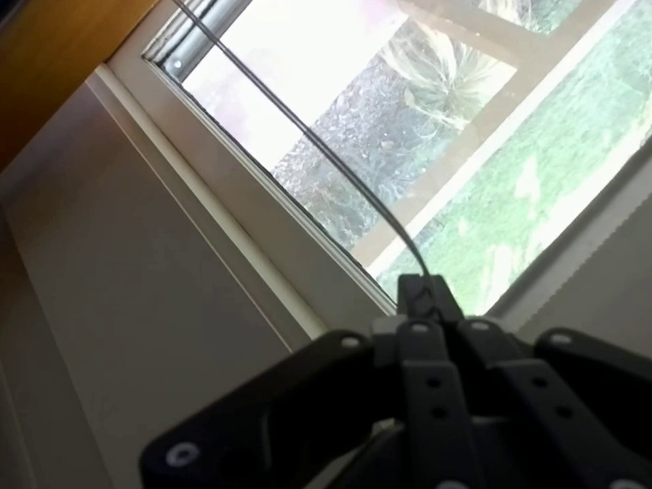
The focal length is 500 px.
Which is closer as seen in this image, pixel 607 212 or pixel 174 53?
pixel 607 212

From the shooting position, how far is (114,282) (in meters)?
0.384

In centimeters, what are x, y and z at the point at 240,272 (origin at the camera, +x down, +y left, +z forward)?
(1.9, 5.8, 34.1)

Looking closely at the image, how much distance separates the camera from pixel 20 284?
45.0 centimetres

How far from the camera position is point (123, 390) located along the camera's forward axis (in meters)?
0.337

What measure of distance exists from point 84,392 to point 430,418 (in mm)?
335

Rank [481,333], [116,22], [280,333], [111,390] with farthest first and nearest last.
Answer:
1. [116,22]
2. [111,390]
3. [280,333]
4. [481,333]

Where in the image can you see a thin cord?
[333,155]

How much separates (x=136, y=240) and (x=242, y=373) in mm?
157

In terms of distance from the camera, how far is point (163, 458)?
0.085 m

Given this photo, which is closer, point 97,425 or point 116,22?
point 97,425

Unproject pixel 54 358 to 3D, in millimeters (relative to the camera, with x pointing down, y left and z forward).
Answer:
(89, 210, 389)

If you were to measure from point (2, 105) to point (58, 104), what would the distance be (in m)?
0.038

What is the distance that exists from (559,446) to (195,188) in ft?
1.247

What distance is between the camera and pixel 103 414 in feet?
1.108

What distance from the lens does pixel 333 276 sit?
0.364 meters

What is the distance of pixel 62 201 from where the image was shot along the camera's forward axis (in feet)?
1.498

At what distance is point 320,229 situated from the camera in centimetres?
41.0
